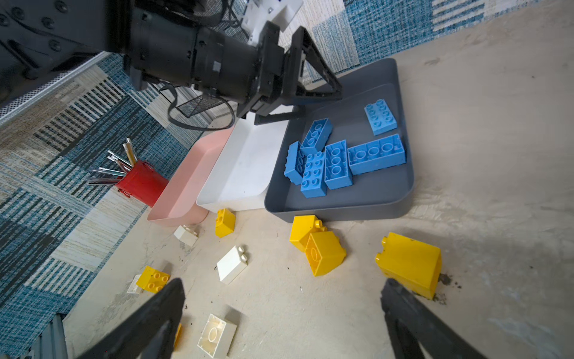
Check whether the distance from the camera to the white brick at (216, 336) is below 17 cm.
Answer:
No
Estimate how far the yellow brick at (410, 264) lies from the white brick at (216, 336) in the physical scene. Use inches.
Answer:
8.5 in
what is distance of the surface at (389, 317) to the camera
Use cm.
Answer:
8.8 cm
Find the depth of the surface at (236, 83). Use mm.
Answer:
199 mm
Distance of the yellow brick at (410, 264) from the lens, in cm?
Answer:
16.3 cm
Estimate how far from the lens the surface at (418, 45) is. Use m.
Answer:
0.380 m
